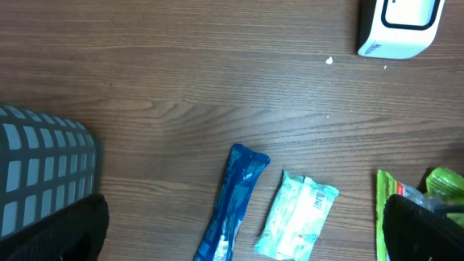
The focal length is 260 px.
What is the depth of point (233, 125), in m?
0.413
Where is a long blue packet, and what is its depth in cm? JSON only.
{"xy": [249, 163], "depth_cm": 37.7}
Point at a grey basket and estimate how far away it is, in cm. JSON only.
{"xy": [41, 148], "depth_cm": 25.3}
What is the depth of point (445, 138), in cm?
40.5
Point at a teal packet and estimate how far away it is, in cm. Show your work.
Position in the image: (304, 200)
Edges: (270, 210), (321, 229)
Apparent size = √((321 - 270)² + (229 - 210)²) = 54 px
Physical size ≈ 7.5 cm
Distance = focal length · physical size / apparent size = 260 · 7.5 / 54 = 36.1 cm
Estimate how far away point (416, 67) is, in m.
0.413
